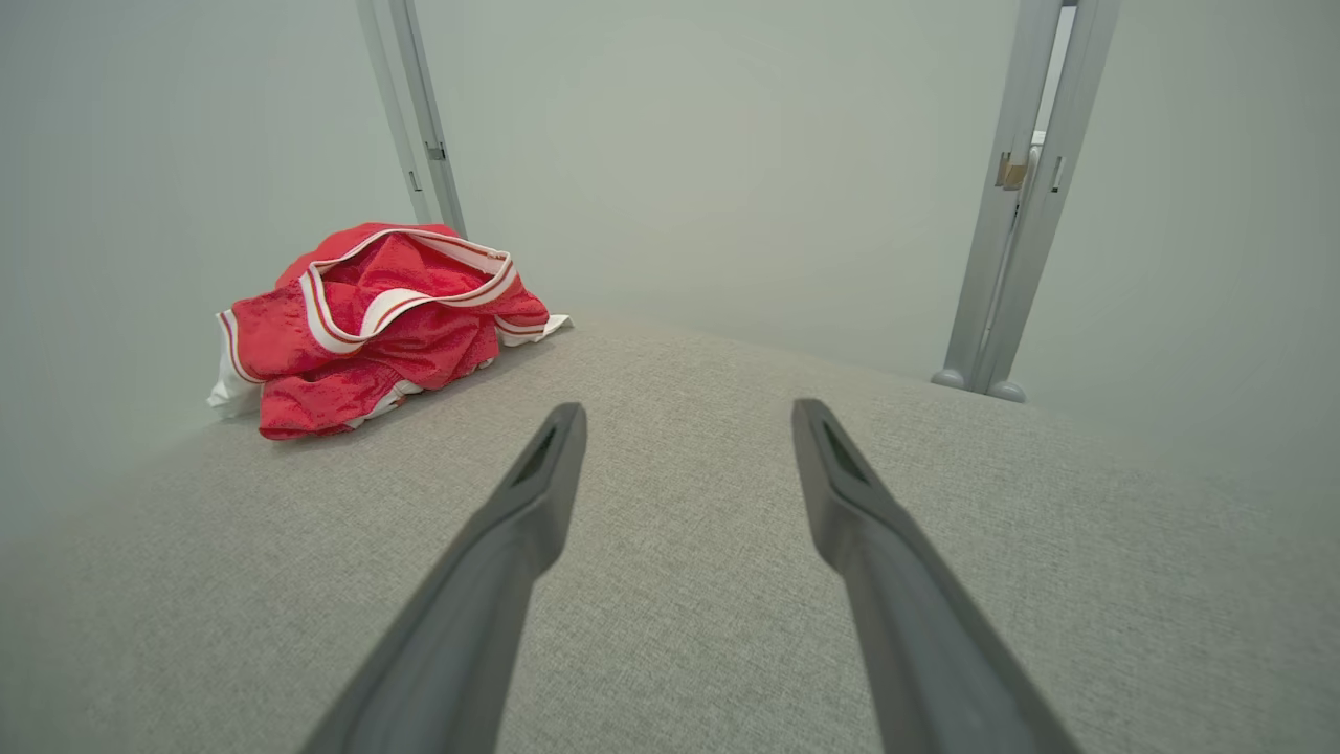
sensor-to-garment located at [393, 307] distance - 36.0 cm
